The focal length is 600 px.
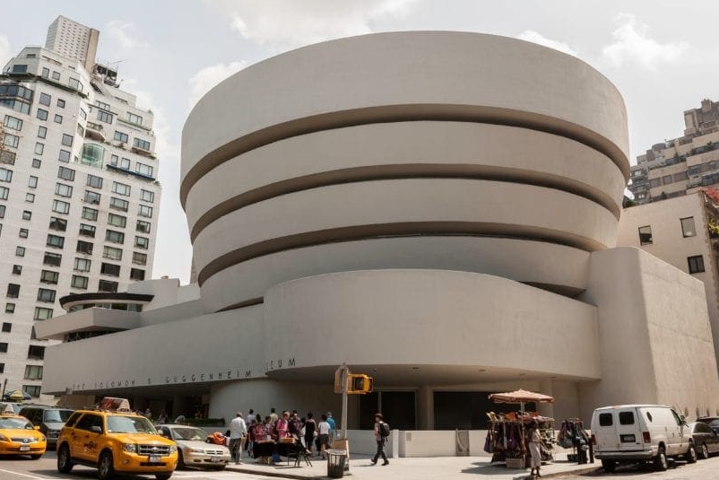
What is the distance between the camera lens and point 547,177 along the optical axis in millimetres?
34912

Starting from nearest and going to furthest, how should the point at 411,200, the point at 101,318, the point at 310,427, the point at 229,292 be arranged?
the point at 310,427
the point at 411,200
the point at 229,292
the point at 101,318

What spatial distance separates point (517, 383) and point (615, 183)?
49.1 feet

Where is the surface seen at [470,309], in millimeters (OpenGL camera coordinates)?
(5238, -3293, -28537)

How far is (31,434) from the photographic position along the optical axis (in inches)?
806

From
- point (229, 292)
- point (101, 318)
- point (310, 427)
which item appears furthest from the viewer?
point (101, 318)

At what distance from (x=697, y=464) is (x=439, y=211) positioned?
54.7ft

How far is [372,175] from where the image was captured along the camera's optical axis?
112ft

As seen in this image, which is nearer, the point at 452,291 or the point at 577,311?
the point at 452,291

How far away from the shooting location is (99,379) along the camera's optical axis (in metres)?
48.3

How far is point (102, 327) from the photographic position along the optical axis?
52.5 metres

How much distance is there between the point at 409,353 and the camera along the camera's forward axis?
2747cm

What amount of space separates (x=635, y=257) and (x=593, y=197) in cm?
462

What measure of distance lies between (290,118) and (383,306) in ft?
42.5

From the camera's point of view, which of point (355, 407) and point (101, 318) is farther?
point (101, 318)

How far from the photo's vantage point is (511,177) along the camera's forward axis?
35046 mm

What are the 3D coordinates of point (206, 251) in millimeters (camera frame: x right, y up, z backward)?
(-10503, -782, -41481)

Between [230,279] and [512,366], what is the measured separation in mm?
18717

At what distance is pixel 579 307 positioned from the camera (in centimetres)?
3481

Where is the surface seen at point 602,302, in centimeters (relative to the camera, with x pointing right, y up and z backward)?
(1468, -377, -3633)

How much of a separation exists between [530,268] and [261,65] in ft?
65.8

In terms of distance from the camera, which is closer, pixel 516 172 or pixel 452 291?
pixel 452 291

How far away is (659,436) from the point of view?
19.6 m
